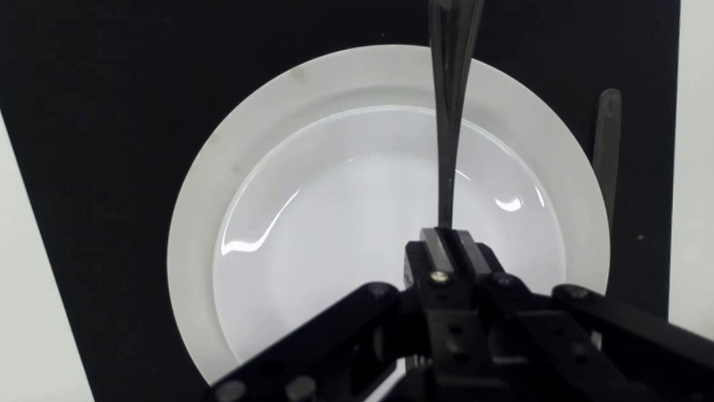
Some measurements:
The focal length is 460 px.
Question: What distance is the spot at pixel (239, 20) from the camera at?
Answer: Around 24.6 centimeters.

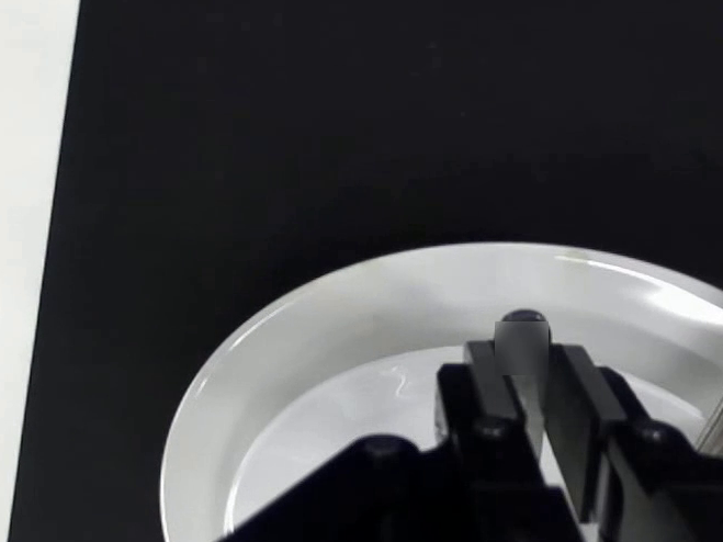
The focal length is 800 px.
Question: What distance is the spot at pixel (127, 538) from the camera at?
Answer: Around 33.4 centimeters.

